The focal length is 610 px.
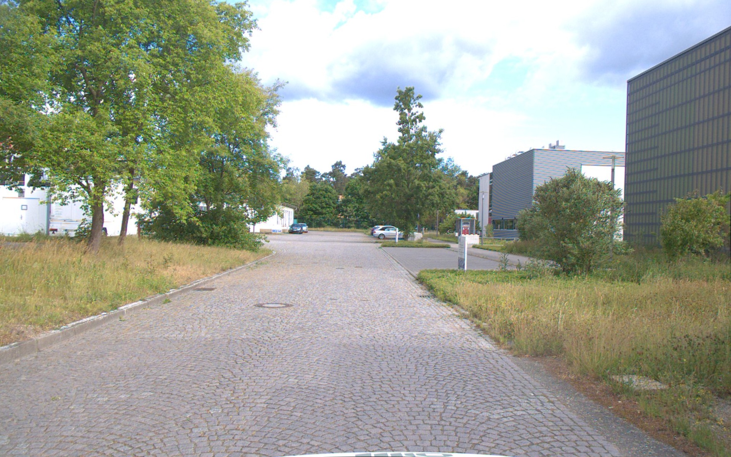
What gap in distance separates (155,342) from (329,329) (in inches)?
98.1

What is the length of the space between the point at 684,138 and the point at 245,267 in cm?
2332

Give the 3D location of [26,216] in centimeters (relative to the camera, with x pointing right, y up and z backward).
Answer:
(-2004, 45, -3569)

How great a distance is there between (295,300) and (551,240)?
8.82 meters

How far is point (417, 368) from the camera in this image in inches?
264

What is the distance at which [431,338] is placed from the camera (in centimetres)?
866

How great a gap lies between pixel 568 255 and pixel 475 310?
7.57 m

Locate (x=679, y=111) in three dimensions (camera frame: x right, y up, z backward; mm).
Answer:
(16072, 5631, -32111)

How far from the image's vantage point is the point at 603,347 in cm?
692

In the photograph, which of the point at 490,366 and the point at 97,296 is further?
the point at 97,296

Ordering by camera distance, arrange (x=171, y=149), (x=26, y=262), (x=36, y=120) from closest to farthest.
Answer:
(x=26, y=262), (x=36, y=120), (x=171, y=149)

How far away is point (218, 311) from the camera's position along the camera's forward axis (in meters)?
11.4

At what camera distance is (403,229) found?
2232 inches

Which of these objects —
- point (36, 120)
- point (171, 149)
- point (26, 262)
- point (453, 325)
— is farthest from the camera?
point (171, 149)

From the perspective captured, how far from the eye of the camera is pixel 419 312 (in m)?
11.8

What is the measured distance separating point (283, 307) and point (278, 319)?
69.7 inches

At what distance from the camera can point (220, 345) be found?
7984mm

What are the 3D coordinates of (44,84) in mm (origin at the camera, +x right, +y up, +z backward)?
(-9376, 3831, -17635)

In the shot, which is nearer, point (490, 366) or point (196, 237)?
point (490, 366)

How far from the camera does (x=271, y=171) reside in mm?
27456

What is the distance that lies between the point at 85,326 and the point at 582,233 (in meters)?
13.7

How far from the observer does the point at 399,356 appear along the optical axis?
728cm

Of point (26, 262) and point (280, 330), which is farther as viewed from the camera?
point (26, 262)
